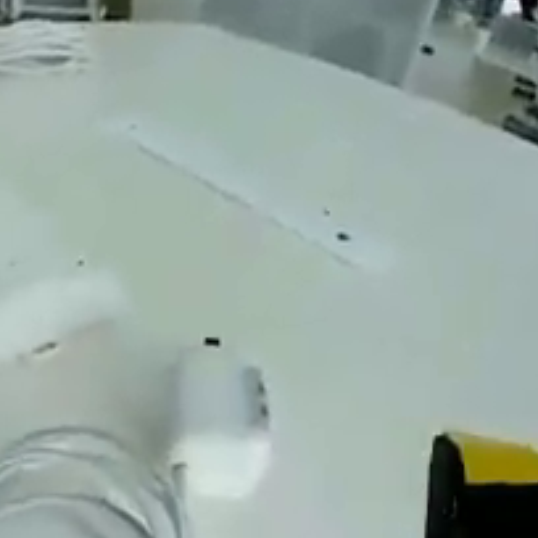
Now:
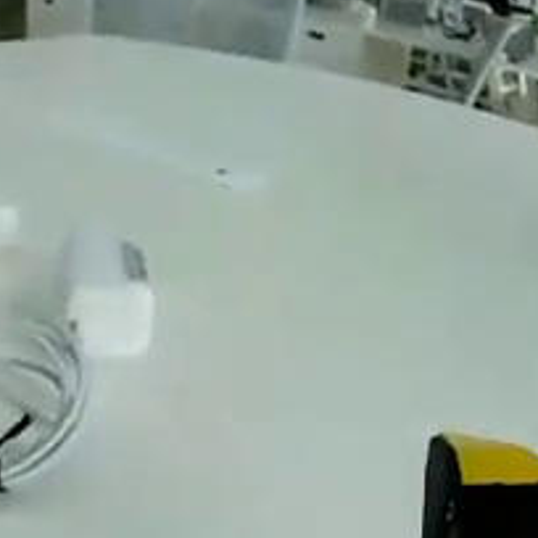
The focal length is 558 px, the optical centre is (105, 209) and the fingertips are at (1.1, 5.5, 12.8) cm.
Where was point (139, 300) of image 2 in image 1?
[255, 452]
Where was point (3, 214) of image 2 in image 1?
[103, 284]
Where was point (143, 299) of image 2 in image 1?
[260, 450]
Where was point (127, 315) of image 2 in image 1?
[240, 464]
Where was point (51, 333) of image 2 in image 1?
[148, 477]
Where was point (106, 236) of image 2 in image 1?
[225, 363]
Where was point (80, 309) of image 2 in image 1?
[187, 458]
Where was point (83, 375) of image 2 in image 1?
out of view
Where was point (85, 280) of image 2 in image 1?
[198, 428]
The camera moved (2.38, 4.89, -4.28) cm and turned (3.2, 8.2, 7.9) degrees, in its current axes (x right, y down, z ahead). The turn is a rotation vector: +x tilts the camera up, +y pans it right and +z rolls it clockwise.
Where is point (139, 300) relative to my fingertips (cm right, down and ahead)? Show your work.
In image 1: (255, 452)
Lens distortion: too large to triangulate
Depth: about 20.7 cm
Right of the camera = (x - centre x) * depth / focal length = (139 - 105) * 20.7 / 558 = 1.3 cm
Down from the camera = (y - centre y) * depth / focal length = (300 - 209) * 20.7 / 558 = 3.4 cm
Offset = (right, down, depth) - fingertips = (1.3, 3.4, 20.7) - (1.1, 5.5, 12.8) = (0.2, -2.1, 7.9) cm
Between the fingers? no
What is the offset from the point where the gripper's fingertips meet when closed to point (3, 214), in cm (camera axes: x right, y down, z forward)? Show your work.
In image 1: (103, 284)
Lens distortion: small
Corrected for the turn = (103, 284) rotated by (-3.2, -8.2, -7.9) degrees = (35, 322)
Parallax in y = 322 - 214 = 108 px
Pixels from centre = 322 - 209 = 113 px
Depth = (focal length * move down - pixels from centre * move ahead) / parallax = (558 * 4.89 - 113 * (-4.28)) / 108 = (2728.62 - (-483.64)) / 108 = 3212.26 / 108 = 29.7 cm
Right of the camera = (x - centre x) * depth / focal length = (3 - 105) * 29.7 / 558 = -5.4 cm
Down from the camera = (y - centre y) * depth / focal length = (214 - 209) * 29.7 / 558 = 0.3 cm
Offset = (right, down, depth) - fingertips = (-5.4, 0.3, 29.7) - (1.1, 5.5, 12.8) = (-6.5, -5.2, 16.9) cm
Between the fingers? no
